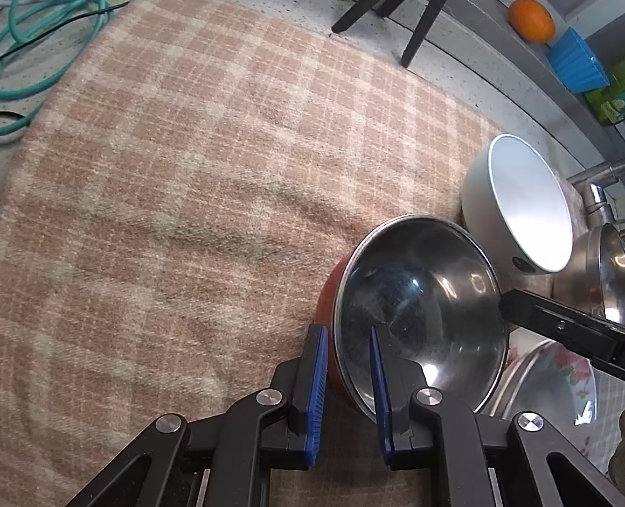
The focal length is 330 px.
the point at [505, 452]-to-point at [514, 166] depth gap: 17 centimetres
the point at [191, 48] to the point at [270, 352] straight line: 21 centimetres
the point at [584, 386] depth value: 20 centimetres
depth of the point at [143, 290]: 15 centimetres
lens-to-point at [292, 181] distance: 19 centimetres
